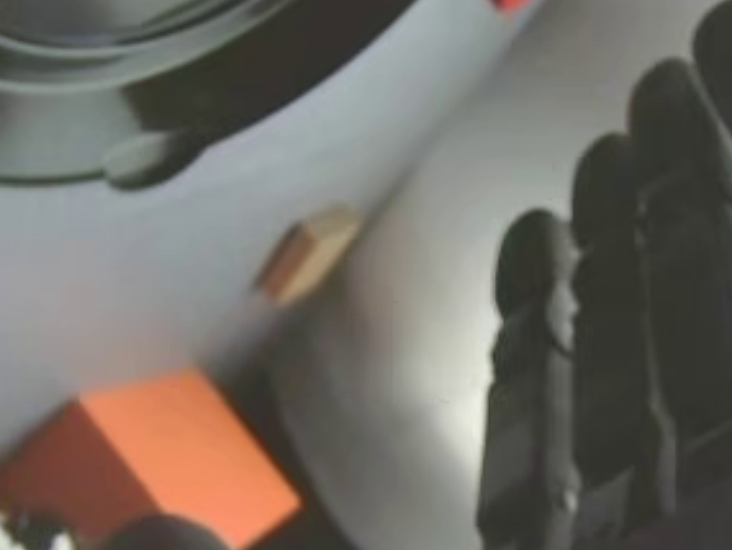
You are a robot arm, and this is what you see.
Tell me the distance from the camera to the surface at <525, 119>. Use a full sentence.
Along the camera's viewing axis, the surface at <525, 119> is 41.9 centimetres out.
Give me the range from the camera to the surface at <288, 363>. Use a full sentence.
The camera is separated from the surface at <288, 363> by 61.7 centimetres.
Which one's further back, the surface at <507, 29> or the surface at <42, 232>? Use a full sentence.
Of the surface at <507, 29> and the surface at <42, 232>, the more distant from the viewpoint is the surface at <507, 29>.
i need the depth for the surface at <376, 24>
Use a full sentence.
The distance between the camera and the surface at <376, 24> comes out to 25.8 centimetres.
